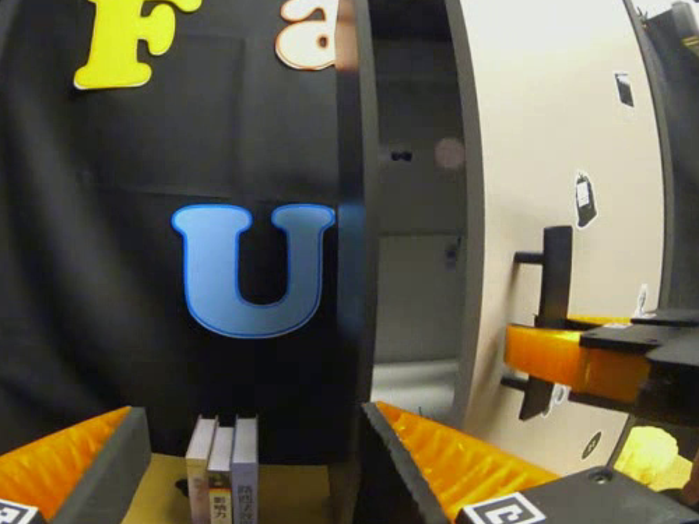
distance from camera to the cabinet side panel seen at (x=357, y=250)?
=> 45.0 cm.
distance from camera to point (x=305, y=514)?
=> 68.5 cm.
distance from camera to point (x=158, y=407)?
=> 82.3 cm.
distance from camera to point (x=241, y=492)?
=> 50.5 cm.
